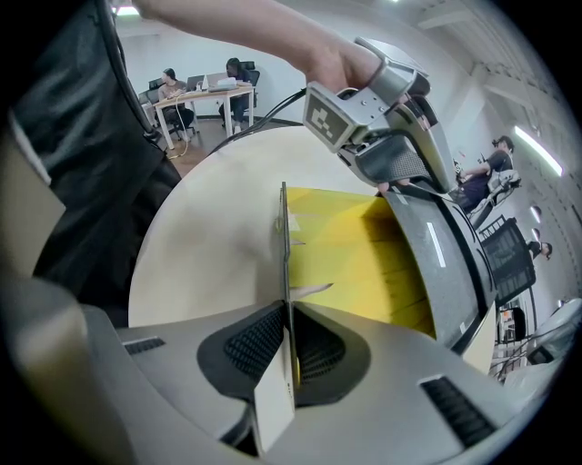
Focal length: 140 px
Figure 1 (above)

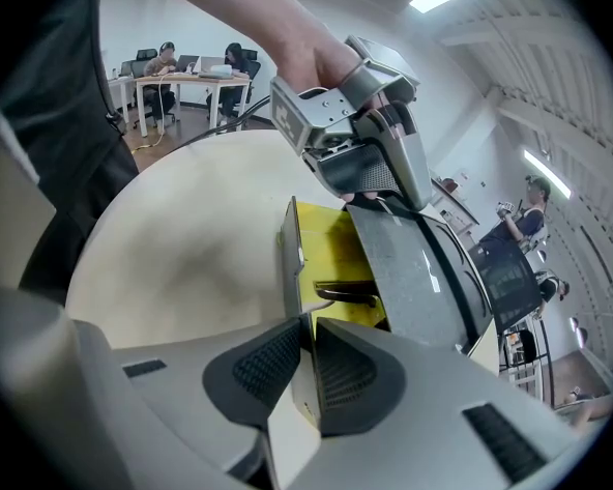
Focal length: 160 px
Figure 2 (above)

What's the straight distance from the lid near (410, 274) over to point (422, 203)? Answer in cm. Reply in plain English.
Looks like 7.1 cm.
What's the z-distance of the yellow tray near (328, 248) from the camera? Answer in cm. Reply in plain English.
The yellow tray near (328, 248) sits about 17.5 cm away.
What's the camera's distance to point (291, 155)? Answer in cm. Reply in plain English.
Point (291, 155) sits about 32.1 cm away.
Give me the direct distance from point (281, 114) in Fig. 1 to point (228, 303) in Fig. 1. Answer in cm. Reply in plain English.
roughly 320.6 cm
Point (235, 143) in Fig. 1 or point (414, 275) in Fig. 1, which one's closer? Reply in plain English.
Point (414, 275) in Fig. 1 is closer.
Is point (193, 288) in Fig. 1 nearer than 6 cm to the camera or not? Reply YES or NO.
NO
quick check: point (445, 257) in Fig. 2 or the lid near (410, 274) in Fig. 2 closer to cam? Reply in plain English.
The lid near (410, 274) in Fig. 2 is nearer.
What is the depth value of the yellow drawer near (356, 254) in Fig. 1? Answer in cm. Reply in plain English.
I'd estimate 15.2 cm.
